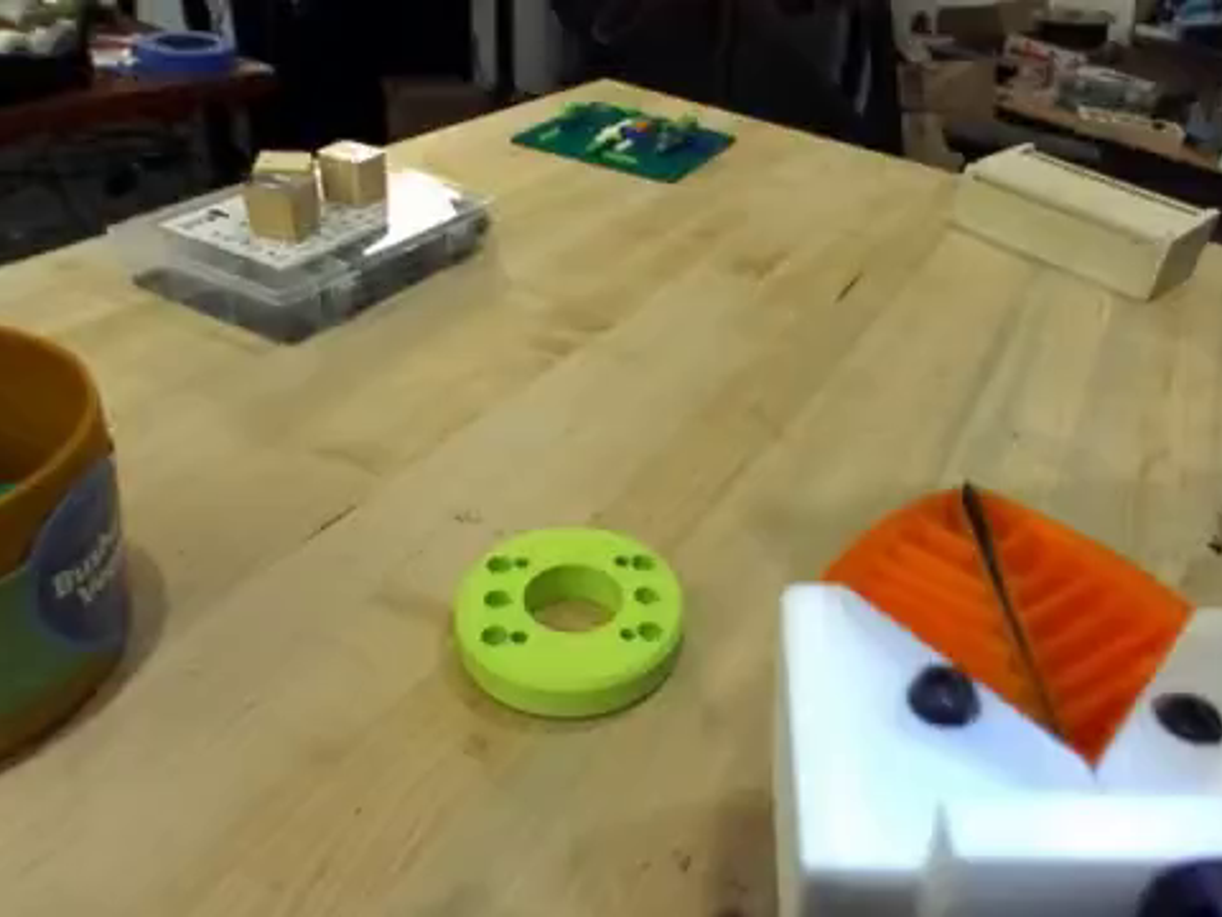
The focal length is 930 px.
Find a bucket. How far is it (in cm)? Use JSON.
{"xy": [8, 574], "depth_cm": 26.1}
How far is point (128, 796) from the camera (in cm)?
29.2
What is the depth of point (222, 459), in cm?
42.7
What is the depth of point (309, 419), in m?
0.461
